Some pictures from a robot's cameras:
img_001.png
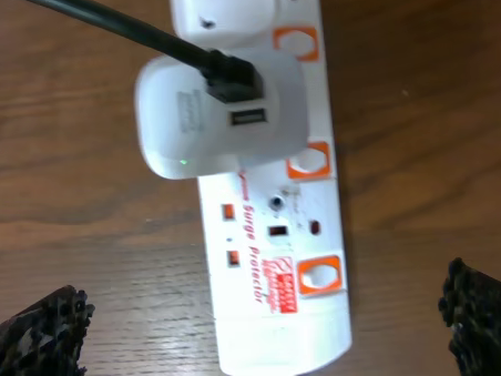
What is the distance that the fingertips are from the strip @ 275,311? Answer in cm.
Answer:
Right now, the strip @ 275,311 is 7.9 centimeters from the gripper tips.
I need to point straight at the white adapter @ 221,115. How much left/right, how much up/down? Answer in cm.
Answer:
Lining up the fingers on the white adapter @ 221,115 means moving them 1.1 centimeters to the left and 3.6 centimeters up.
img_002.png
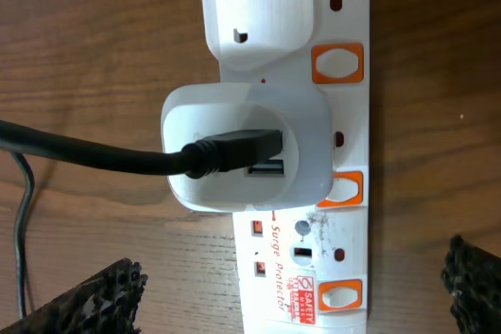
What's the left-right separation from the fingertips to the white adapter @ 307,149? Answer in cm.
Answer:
Measured left/right from the fingertips, the white adapter @ 307,149 sits 0.9 centimeters to the right.
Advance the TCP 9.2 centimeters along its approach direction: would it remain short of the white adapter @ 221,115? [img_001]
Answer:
No
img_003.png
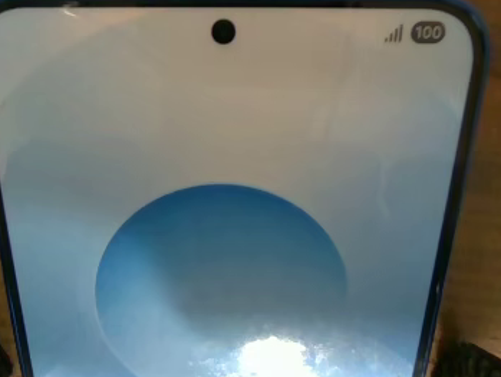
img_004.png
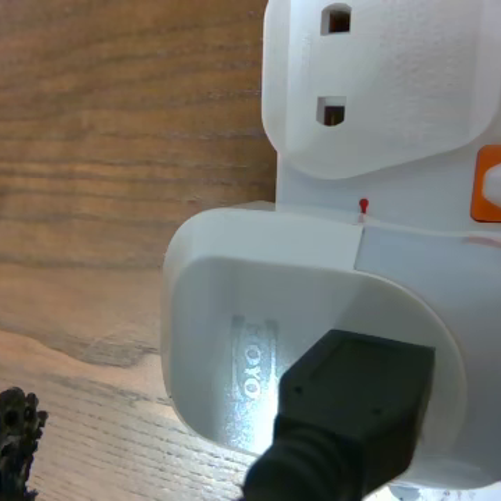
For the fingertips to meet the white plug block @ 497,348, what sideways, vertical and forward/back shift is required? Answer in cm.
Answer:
Seen from the gripper's frame, the fingertips reach the white plug block @ 497,348 by moving 3.8 centimeters to the right, 3.0 centimeters up and 1.8 centimeters back.
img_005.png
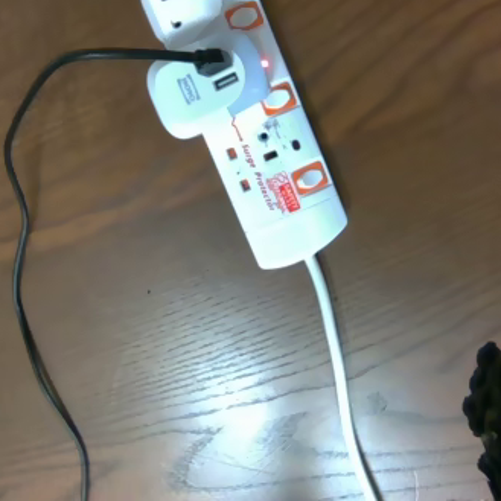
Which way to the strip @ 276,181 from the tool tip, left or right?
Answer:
Measured against the claw, the strip @ 276,181 lies right.
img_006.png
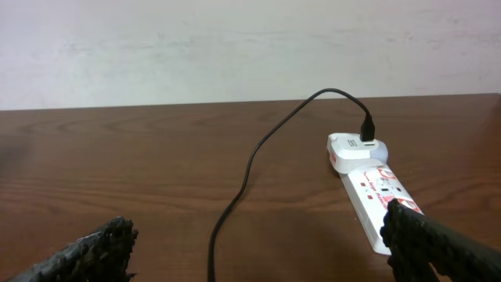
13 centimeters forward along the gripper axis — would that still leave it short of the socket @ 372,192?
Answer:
Yes
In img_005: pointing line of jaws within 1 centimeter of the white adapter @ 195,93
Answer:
No
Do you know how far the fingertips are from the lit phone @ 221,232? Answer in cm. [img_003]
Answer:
Straight-line range from the fingertips to the lit phone @ 221,232: 3.5 centimeters.
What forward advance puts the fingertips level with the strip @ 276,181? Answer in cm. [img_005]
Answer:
Ignoring sideways offset, the strip @ 276,181 is ahead of the fingertips along the approach axis by 22.8 centimeters.
